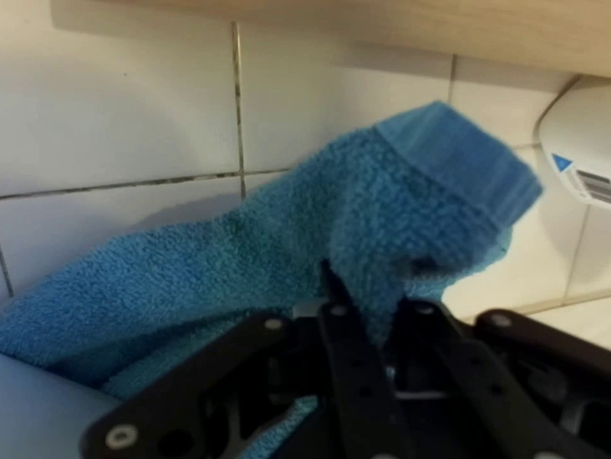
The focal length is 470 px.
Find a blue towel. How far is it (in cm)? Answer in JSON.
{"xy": [217, 268], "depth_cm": 20.4}
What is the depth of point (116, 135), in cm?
20.5
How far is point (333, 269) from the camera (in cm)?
15.3
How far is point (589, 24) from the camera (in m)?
0.18
